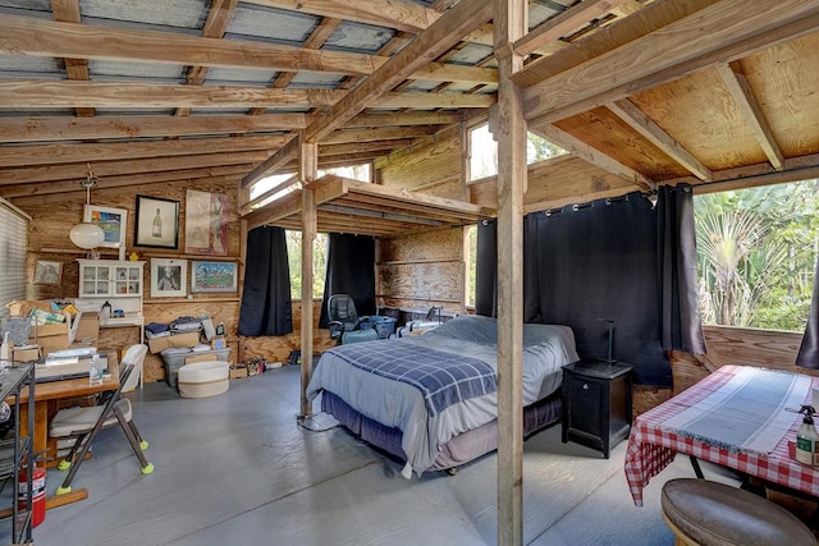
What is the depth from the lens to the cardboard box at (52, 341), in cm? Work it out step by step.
Edges: (29, 339), (68, 339)
Real size across the line of sight ≈ 33.0 cm
Size in pixels = 68 - 29 = 39 px
Focal length ≈ 370 px
Distance = focal length × real size / size in pixels = 370 × 33.0 / 39 = 313.1 cm
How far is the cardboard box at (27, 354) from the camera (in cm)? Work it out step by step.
Edges: (12, 353), (40, 353)
Real size across the line of sight ≈ 20.2 cm
Size in pixels = 40 - 12 = 28 px
Distance = focal length × real size / size in pixels = 370 × 20.2 / 28 = 266.9 cm
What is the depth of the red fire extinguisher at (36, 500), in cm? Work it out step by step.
Edges: (34, 466), (34, 527)
Real size across the line of sight ≈ 34.3 cm
Size in pixels = 527 - 466 = 61 px
Distance = focal length × real size / size in pixels = 370 × 34.3 / 61 = 208.0 cm
